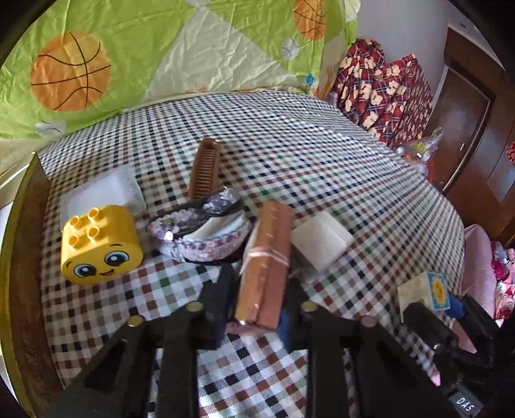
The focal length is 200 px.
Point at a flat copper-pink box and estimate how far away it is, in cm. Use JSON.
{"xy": [266, 263], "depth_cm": 9.2}
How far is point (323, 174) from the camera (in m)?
0.224
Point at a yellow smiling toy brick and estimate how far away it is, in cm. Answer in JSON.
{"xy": [100, 246], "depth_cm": 8.6}
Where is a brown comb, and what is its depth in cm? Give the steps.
Location: (204, 172)
Edges: (191, 167), (219, 171)
Apparent size = √((219 − 191)² + (171 − 167)²) = 28 px
True size ≈ 2.6 cm
Depth = focal length × true size / apparent size = 200 × 2.6 / 28 = 18.6 cm
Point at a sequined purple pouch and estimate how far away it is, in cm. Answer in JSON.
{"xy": [200, 231], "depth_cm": 11.0}
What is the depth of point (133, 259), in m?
0.111
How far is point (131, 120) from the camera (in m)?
0.266
